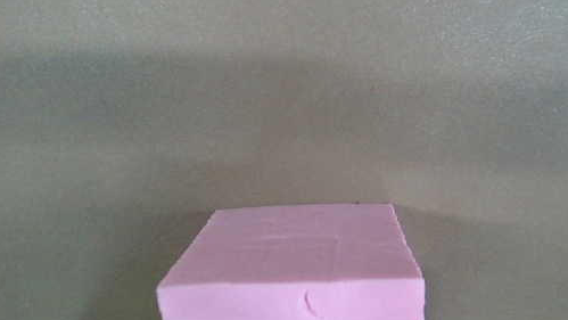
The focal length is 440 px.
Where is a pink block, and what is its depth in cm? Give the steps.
Position in the image: (291, 305)
Endpoints: (161, 310), (422, 310)
Size in pixels = 422 - 161 = 261 px
Real size ~ 6.0 cm
Distance from the camera = focal length * real size / size in pixels = 440 * 6.0 / 261 = 10.1 cm
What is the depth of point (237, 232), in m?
0.130
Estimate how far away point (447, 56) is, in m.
0.149
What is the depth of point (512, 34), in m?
0.147
